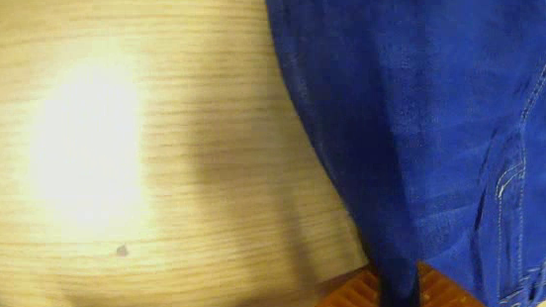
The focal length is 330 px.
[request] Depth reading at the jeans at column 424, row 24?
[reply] 4.1 inches
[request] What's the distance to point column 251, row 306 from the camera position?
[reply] 4.0 inches
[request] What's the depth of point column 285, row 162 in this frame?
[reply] 4.1 inches
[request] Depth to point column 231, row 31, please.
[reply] 3.7 inches
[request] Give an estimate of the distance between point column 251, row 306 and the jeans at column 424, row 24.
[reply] 5.4 inches
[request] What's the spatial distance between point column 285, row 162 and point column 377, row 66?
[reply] 1.9 inches
